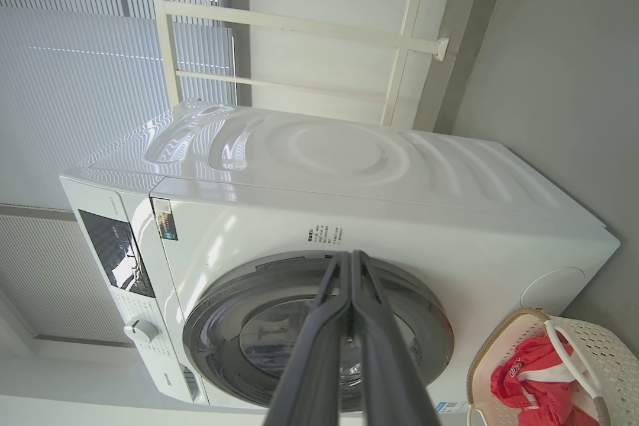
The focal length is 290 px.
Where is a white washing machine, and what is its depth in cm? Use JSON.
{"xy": [222, 202], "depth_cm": 39.5}
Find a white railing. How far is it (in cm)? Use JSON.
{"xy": [401, 40], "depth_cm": 111.3}
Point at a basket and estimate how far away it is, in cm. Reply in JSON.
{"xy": [616, 380], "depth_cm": 35.0}
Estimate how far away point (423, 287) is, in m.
0.460
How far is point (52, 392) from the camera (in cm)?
202.5
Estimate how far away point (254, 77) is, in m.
1.245
